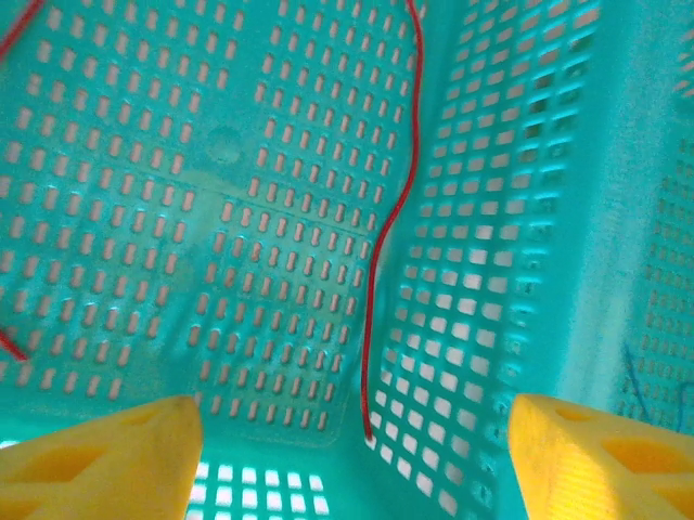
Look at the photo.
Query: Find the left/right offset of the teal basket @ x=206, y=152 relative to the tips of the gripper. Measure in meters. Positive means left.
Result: 0.07
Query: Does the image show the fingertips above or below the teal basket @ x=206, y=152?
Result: below
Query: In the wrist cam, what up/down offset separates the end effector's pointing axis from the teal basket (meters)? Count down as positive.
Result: -0.03
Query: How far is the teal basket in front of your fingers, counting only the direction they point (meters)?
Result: 0.13
